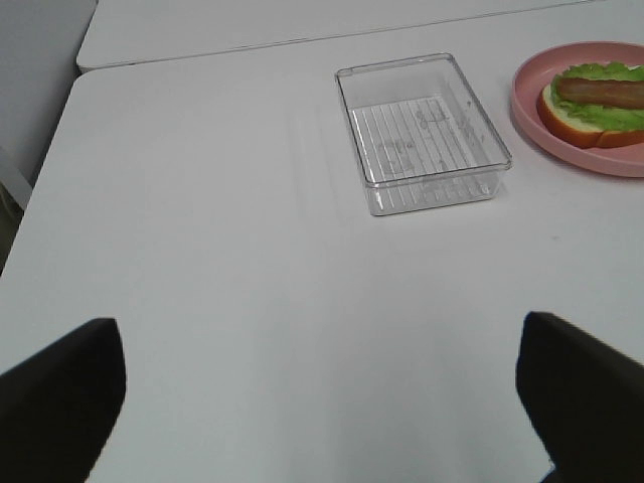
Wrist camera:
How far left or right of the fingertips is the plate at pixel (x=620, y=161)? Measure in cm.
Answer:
right: 28.2 centimetres
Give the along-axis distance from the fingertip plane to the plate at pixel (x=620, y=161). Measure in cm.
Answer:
about 34.6 centimetres
